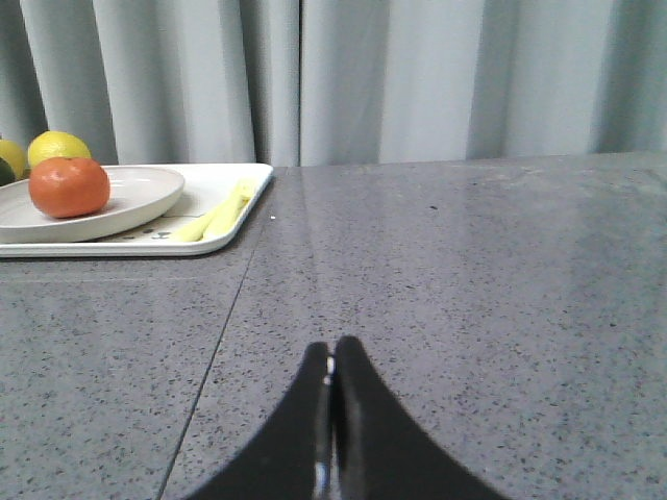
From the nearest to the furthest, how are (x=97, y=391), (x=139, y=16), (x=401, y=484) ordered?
(x=401, y=484) < (x=97, y=391) < (x=139, y=16)

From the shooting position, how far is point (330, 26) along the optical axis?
0.648 metres

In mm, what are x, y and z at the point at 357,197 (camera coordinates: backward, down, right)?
(-578, -46, 31)

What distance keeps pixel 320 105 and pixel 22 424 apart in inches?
20.77

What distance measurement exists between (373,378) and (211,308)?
276mm

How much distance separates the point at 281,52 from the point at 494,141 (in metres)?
0.321

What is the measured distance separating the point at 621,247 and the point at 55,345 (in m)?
0.424

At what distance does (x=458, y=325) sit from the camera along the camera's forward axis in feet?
1.057

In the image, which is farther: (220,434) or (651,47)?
(651,47)

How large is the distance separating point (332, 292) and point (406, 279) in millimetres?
57

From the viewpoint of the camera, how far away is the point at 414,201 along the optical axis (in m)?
0.555

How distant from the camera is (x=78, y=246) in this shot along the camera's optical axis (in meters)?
0.431

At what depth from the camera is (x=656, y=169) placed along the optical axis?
635mm

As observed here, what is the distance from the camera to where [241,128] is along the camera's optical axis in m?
0.696

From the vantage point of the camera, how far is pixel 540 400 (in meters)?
0.256

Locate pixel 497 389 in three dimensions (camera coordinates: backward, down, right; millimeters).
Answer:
(-265, 78, 86)

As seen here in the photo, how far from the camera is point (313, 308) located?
34.8cm

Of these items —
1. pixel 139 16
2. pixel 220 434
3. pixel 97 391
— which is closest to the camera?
pixel 220 434

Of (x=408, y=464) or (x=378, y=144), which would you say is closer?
(x=408, y=464)

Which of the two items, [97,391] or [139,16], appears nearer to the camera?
[97,391]

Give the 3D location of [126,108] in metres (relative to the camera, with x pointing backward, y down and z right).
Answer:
(-0.691, -0.173, -0.272)

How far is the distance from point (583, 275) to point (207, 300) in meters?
0.273

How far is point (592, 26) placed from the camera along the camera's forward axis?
0.658 m
